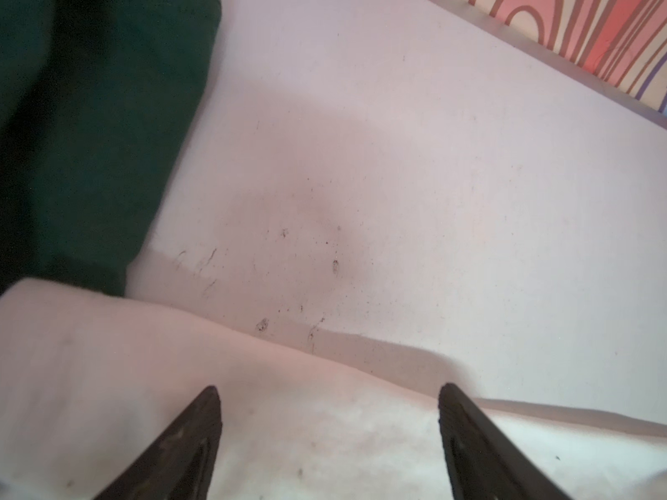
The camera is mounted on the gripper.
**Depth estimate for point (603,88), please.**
0.234m

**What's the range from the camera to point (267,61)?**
0.139m

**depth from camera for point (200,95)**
0.120m

